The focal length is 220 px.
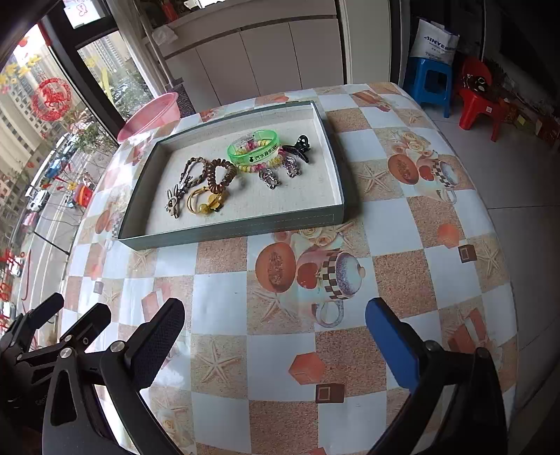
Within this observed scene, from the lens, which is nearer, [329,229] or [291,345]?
[291,345]

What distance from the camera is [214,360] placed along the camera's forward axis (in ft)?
0.60

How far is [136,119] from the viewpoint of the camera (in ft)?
2.96

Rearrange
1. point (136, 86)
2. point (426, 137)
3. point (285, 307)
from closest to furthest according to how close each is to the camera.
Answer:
point (285, 307) → point (426, 137) → point (136, 86)

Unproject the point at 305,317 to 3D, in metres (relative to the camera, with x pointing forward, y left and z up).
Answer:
(0.186, -0.028, -0.072)

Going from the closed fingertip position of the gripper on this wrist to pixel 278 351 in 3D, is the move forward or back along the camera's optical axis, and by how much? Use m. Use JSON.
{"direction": "forward", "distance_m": 0.048}

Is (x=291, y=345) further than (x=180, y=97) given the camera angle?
No

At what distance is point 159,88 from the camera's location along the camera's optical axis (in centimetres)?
103.3

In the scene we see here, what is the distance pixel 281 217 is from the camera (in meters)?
0.20

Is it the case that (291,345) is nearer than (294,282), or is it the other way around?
(291,345)

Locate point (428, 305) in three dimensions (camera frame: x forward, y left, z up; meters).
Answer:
(0.161, -0.149, -0.064)

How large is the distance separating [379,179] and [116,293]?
1.264 ft

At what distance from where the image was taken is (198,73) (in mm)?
1015

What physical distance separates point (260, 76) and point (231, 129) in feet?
3.76

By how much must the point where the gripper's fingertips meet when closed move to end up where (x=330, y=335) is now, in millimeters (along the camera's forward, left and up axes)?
(44, -49, -50)

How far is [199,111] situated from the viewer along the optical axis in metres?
1.30

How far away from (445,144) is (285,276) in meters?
0.32

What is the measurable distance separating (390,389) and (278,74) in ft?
4.96

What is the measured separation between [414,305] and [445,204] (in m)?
0.13

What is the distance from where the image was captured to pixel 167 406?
16.3 centimetres

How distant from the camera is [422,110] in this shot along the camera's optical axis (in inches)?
11.11

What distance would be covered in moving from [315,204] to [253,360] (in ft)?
0.57

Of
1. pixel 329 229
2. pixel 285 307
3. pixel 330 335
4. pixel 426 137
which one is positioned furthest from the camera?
pixel 426 137

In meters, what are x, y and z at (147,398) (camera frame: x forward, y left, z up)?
(0.169, 0.150, -0.189)

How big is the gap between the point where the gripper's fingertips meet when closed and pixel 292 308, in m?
0.07

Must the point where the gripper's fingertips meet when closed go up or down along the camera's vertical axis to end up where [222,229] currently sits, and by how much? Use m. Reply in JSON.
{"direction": "up", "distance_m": 0.047}

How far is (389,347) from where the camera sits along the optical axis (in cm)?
7.7
